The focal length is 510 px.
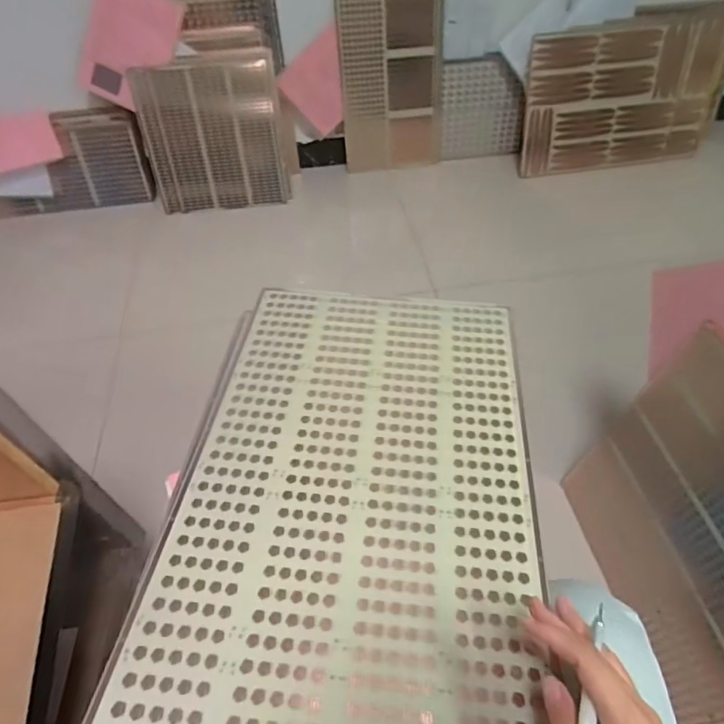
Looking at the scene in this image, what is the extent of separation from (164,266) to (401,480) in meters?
1.319

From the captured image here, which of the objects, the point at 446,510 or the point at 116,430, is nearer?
the point at 446,510

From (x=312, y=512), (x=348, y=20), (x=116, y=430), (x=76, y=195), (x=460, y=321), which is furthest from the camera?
(x=76, y=195)

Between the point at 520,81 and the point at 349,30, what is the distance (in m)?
0.516

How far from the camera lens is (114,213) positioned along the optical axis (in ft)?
5.133

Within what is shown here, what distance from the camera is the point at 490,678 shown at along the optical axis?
1.248ft

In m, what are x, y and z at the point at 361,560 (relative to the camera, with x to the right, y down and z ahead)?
(0.000, 0.170, 0.438)

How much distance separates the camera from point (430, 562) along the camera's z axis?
0.435 m

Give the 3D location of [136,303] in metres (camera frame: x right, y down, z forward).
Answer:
(-0.586, -0.153, 1.338)

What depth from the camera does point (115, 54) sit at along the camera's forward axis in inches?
52.05

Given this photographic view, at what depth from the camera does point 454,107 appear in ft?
5.072

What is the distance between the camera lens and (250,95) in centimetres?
140.6

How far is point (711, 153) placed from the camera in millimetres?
1548

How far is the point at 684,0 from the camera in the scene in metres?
1.393

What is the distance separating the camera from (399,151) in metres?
1.623

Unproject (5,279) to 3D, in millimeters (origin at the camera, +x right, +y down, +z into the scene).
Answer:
(-1108, -258, 1611)

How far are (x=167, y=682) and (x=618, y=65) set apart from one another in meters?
1.719

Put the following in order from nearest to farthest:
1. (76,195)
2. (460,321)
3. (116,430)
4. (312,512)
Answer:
(312,512), (460,321), (116,430), (76,195)

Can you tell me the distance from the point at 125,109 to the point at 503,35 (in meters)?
1.070

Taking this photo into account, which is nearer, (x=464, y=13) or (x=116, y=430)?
(x=116, y=430)

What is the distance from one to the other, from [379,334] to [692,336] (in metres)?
0.406

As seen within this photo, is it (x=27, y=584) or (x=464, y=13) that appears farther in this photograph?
(x=464, y=13)

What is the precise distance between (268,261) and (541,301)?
2.936 feet
